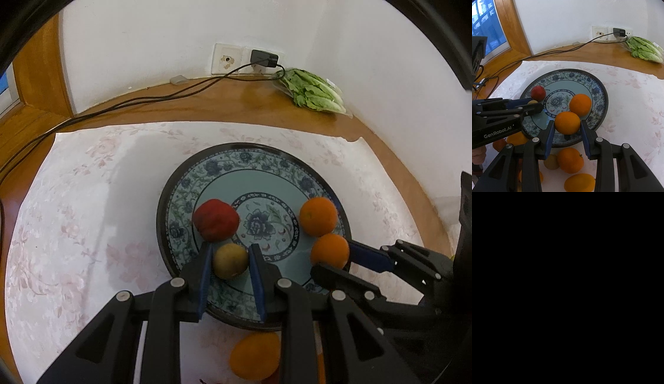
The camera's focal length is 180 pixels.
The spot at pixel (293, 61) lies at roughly 0.474 meters from the camera.
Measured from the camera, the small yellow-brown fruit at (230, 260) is 0.108 meters away.
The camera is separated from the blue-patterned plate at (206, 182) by 0.164 meters.
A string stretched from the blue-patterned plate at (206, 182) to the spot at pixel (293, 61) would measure 0.630 meters.
